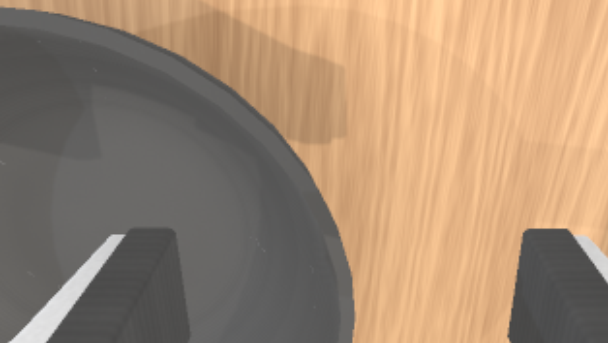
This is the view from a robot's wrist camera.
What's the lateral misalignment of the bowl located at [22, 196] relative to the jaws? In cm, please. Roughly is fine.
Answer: 9 cm left
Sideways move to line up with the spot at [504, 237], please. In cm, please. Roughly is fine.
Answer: 5 cm right
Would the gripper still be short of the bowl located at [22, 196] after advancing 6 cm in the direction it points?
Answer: no
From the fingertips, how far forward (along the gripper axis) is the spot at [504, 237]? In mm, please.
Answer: 55 mm
